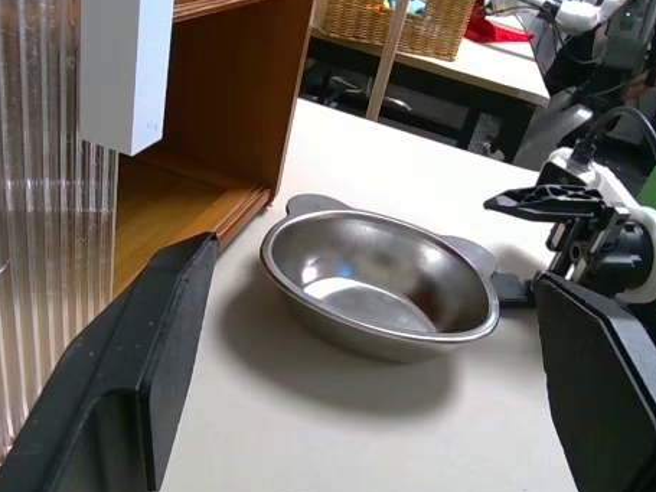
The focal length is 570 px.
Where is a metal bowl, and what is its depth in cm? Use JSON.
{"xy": [389, 289], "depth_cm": 39.6}
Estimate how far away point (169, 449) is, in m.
0.082
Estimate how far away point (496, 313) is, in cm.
33.0
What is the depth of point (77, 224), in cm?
19.4
